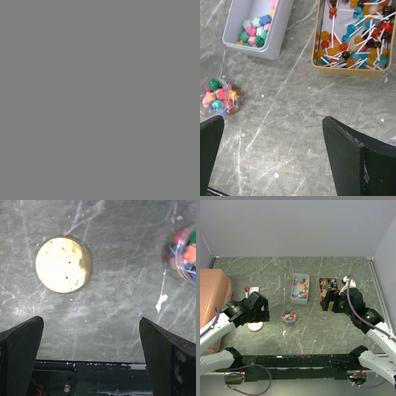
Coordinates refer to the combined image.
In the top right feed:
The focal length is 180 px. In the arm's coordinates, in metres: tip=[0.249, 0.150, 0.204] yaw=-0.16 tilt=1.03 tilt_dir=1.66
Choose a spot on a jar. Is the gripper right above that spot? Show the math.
Jar: at (216, 97)
Where the gripper would land: (317, 118)
Gap right in the image ≈ -0.197 m
Gap up in the image ≈ 0.043 m
Image right, in the arm's axes = (cos(yaw), sin(yaw)) = (cos(-0.16), sin(-0.16)) = (0.987, -0.159)
Image up, in the arm's axes = (-sin(yaw), cos(yaw)) = (0.159, 0.987)
Move = gap right × image right + gap up × image up = -0.197 × (0.987, -0.159) + 0.043 × (0.159, 0.987) = (-0.188, 0.074) m
Goal = tip + move = (0.249, 0.150) + (-0.188, 0.074) = (0.061, 0.224) m
Distance to move = √((-0.188)² + 0.074²) = 0.202 m
Lined up (within 0.02 m)? 0.202 ≥ 0.02, so no
